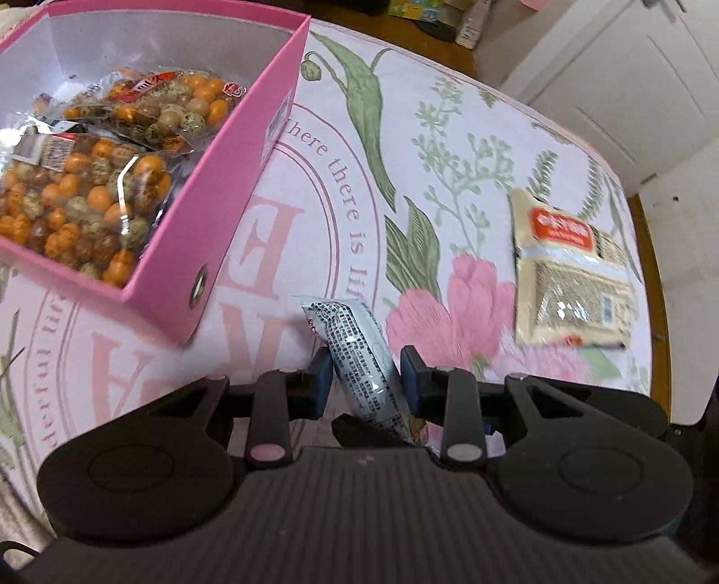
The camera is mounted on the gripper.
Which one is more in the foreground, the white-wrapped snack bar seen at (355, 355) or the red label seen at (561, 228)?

white-wrapped snack bar

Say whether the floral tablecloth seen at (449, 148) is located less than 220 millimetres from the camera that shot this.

No.

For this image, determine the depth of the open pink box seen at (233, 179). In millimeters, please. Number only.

167

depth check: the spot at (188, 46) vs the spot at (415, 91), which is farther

spot at (415, 91)

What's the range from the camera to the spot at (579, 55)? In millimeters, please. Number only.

832

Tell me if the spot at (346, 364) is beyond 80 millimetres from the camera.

Yes.

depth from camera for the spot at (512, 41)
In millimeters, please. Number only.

1013

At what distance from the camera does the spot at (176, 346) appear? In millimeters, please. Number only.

185

